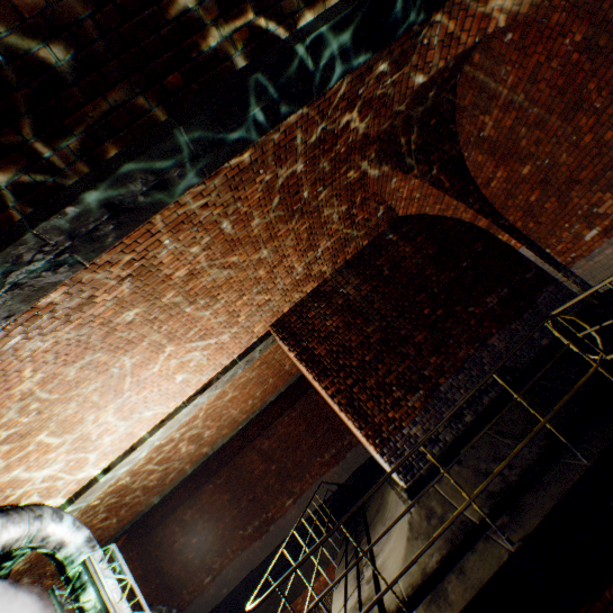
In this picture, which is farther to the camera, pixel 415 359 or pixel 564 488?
pixel 415 359

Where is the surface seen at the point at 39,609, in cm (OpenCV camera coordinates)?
(-707, 800, 979)

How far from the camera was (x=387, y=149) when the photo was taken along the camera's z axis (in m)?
5.88

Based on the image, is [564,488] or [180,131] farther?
[564,488]

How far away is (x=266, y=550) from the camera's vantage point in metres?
14.7

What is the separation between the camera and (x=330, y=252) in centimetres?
700

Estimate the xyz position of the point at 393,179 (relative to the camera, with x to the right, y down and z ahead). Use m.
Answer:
(1.58, -2.33, 6.51)

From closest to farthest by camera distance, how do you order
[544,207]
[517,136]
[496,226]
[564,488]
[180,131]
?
[180,131] < [564,488] < [517,136] < [544,207] < [496,226]

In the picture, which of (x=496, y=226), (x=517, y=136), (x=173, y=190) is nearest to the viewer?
(x=173, y=190)

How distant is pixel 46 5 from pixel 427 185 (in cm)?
617

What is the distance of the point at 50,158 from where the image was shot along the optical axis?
94.7 inches

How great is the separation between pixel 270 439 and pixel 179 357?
1115 centimetres

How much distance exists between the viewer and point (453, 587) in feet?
13.2

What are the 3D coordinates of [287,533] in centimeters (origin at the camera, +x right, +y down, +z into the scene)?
(-78, 921, 1484)

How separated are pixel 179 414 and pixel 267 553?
11.0 m

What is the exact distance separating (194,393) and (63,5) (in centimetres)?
614

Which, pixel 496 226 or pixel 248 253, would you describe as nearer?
pixel 248 253

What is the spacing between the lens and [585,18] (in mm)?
4066

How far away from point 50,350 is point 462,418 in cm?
619

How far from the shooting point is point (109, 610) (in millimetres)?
5786

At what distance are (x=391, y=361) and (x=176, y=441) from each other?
6410mm

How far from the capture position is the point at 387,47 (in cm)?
378

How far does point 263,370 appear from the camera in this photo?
10.4 metres
